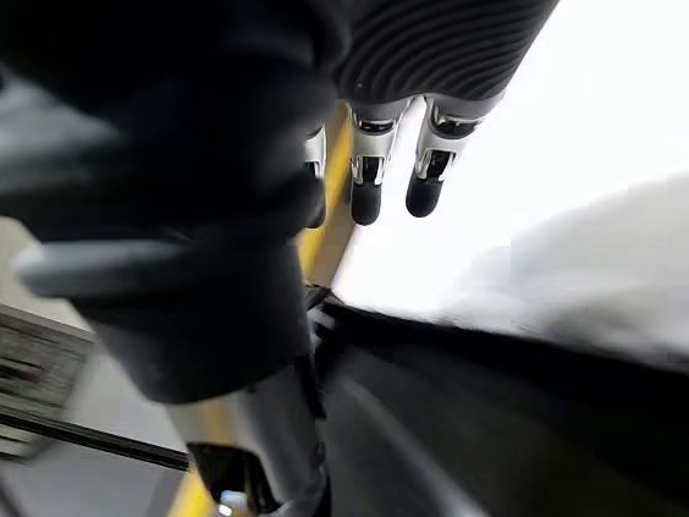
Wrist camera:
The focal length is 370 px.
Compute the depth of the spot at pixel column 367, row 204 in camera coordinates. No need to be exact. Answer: 17 centimetres
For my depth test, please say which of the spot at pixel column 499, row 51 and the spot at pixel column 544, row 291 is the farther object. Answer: The spot at pixel column 544, row 291
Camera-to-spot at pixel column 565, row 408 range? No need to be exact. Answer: 12 centimetres
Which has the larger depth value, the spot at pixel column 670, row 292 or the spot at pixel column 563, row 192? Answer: The spot at pixel column 563, row 192
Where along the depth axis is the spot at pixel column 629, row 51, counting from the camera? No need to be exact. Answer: 14 centimetres
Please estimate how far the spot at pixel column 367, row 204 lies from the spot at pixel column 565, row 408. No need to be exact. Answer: 11 centimetres
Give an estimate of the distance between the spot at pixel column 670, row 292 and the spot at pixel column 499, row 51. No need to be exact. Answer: 8 centimetres
